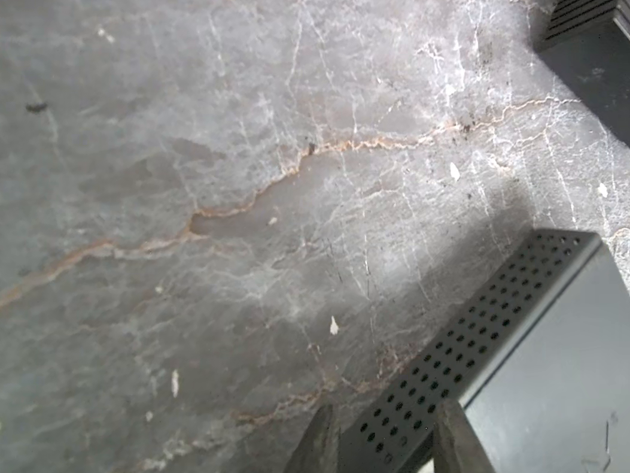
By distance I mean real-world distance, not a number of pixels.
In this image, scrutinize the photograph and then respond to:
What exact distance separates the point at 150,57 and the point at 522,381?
118 mm

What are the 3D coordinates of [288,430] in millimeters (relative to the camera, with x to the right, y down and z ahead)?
(-6, 47, 113)

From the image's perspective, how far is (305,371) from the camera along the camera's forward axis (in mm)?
113

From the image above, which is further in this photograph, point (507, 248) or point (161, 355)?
point (507, 248)

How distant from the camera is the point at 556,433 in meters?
0.105

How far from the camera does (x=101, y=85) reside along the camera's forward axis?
9.6 centimetres

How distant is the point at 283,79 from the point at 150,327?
65 millimetres

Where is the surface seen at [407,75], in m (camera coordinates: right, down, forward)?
(0.028, -0.046, 0.116)

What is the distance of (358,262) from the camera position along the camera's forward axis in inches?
4.55

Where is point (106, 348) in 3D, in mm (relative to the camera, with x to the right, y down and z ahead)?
(-44, 22, 101)

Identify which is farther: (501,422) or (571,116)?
(571,116)

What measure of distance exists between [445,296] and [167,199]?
8.3cm

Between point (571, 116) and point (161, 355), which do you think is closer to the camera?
point (161, 355)

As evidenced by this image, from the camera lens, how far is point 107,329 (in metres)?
0.101

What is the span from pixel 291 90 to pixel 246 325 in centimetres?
5.8

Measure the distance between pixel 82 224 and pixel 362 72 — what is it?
77 millimetres

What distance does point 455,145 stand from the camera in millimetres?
122

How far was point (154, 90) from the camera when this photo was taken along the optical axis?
9.9 centimetres

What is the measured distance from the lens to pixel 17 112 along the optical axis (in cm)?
9.3

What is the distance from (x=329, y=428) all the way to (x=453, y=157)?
80 millimetres

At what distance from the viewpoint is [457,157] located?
0.122 metres
